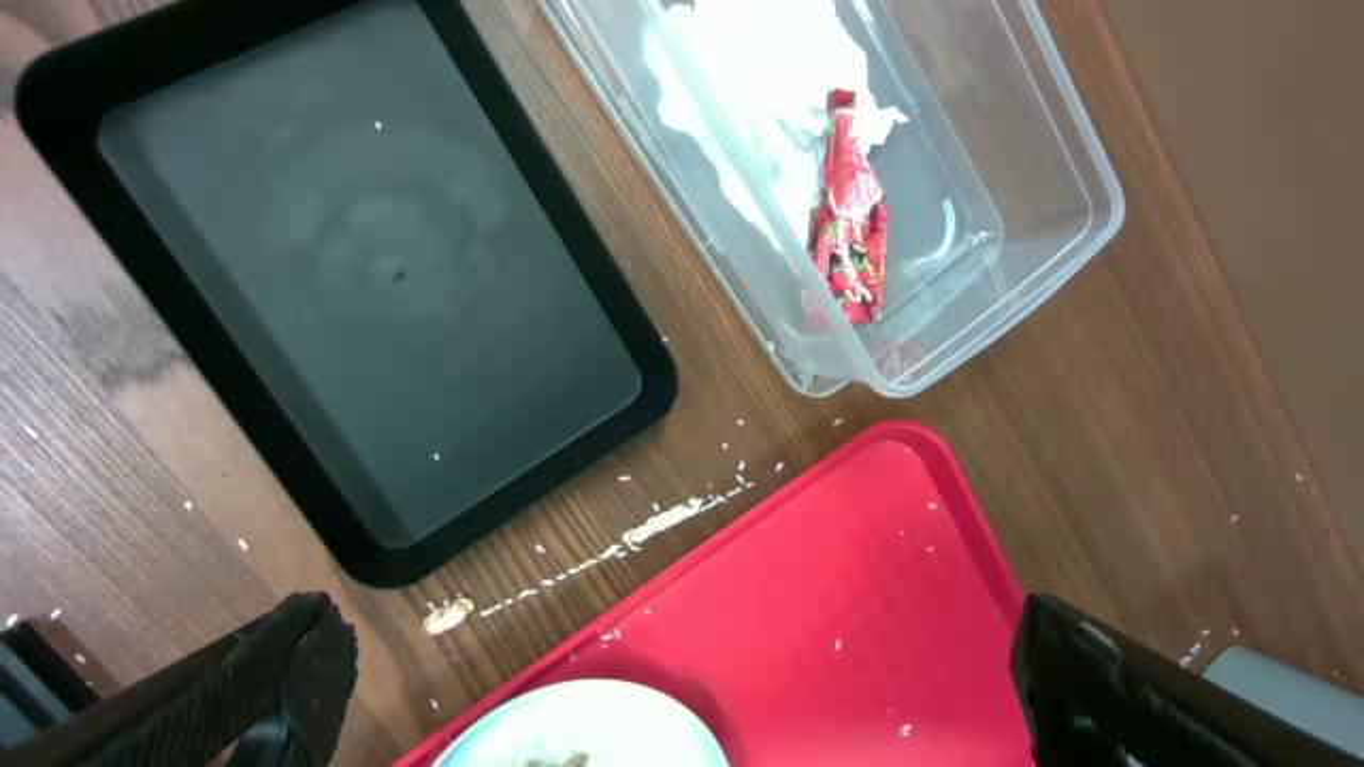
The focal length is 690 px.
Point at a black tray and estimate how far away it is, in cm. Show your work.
Position in the image: (344, 224)
Endpoints: (185, 347), (527, 122)
Size in pixels = sqrt((527 - 185)^2 + (347 - 122)^2) = 409 px
Real size: about 20.2 cm
Depth = focal length * real size / size in pixels = 690 * 20.2 / 409 = 34.1 cm
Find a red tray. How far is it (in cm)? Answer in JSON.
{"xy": [821, 629], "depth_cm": 43.1}
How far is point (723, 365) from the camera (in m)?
0.412
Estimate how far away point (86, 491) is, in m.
0.320
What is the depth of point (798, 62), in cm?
40.1
